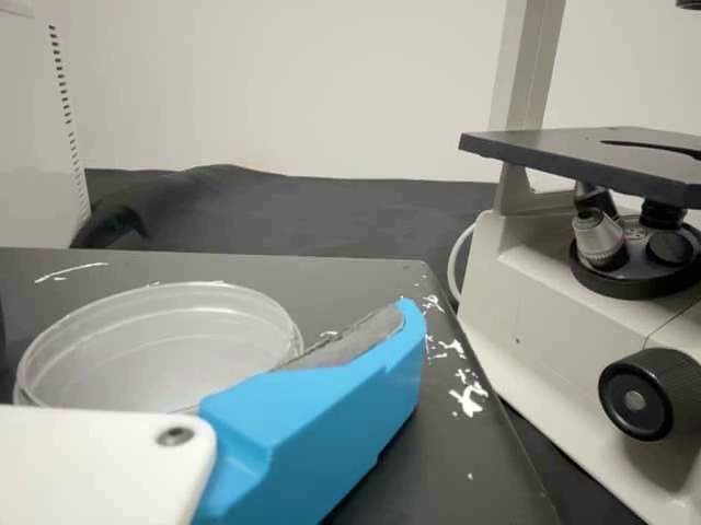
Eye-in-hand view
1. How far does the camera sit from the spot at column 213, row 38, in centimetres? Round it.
97 cm
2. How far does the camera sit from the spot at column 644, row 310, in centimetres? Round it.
29 cm
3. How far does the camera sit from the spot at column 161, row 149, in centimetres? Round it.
106 cm
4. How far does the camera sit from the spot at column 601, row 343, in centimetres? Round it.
30 cm
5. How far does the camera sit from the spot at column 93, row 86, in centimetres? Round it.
101 cm
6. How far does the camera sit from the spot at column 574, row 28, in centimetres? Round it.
86 cm
